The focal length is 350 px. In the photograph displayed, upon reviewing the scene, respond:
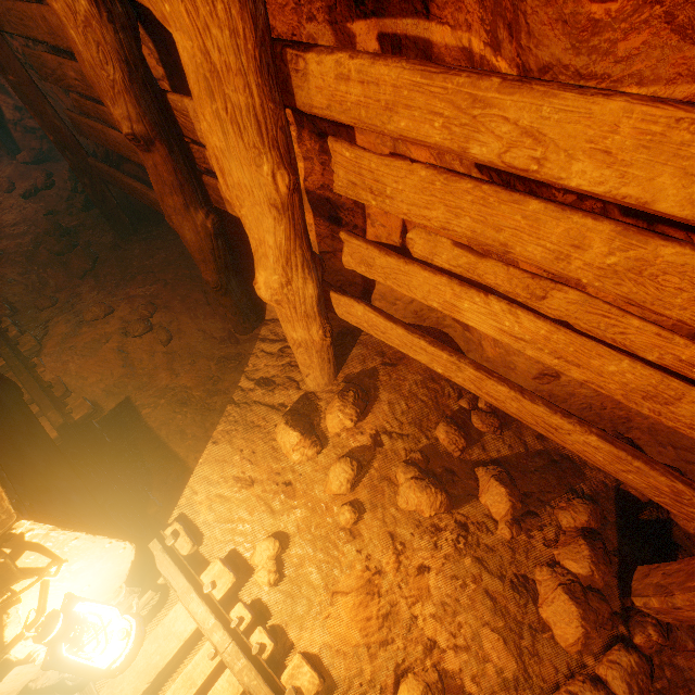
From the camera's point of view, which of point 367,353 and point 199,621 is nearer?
point 199,621

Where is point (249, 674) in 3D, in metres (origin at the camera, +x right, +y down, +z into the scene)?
(-0.55, 1.83, 1.94)

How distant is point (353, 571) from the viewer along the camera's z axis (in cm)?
237

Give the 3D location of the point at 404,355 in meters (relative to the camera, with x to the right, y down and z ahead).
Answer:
(0.51, 0.07, 3.13)

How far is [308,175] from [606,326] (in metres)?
2.13

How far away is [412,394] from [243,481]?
1.54 meters

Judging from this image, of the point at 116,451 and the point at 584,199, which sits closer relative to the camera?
the point at 584,199

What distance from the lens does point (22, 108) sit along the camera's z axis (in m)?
5.72

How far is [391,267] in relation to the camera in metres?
1.86

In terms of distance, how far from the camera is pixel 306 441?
2797mm

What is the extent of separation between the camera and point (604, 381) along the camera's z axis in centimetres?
145

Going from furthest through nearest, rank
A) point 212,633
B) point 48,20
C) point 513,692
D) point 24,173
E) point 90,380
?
point 24,173 → point 90,380 → point 48,20 → point 212,633 → point 513,692

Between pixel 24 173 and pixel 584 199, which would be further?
pixel 24 173

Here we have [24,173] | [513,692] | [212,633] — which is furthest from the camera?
[24,173]

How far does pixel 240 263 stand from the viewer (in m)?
3.38

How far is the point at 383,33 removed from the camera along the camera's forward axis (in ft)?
5.09

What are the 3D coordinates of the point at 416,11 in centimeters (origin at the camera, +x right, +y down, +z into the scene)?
(28, -137, 141)

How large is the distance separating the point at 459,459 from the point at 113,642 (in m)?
2.34

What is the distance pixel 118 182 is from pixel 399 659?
493cm

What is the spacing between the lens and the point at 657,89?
3.47 ft

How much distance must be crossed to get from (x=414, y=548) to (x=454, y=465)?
2.32 feet

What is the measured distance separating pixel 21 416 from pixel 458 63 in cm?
285

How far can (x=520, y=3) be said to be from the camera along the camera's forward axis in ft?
3.49
